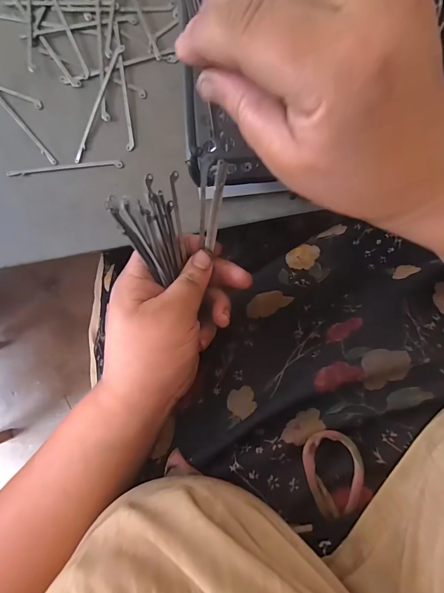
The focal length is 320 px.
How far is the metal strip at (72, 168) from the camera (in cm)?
30.7
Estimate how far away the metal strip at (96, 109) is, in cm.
29.8
